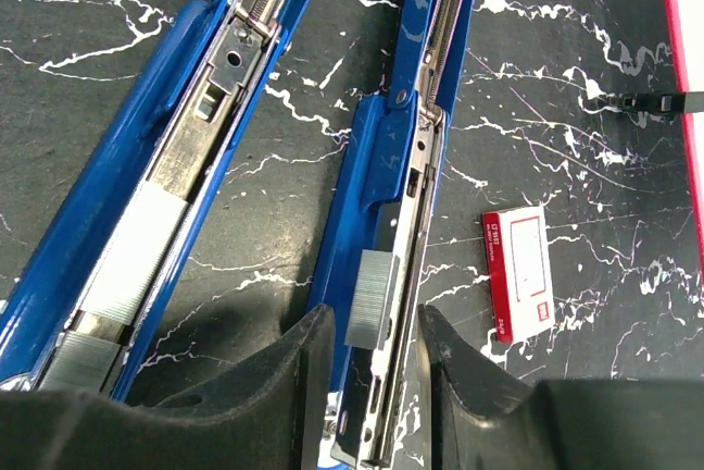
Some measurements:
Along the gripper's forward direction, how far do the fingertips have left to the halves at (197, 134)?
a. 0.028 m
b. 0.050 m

a.

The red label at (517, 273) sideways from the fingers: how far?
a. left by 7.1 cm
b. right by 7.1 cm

b.

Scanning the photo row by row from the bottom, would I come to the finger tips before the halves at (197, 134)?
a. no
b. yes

b.

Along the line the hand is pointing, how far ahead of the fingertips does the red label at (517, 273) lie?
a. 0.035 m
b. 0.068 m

b.

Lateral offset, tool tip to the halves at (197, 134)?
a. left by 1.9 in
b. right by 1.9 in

a.

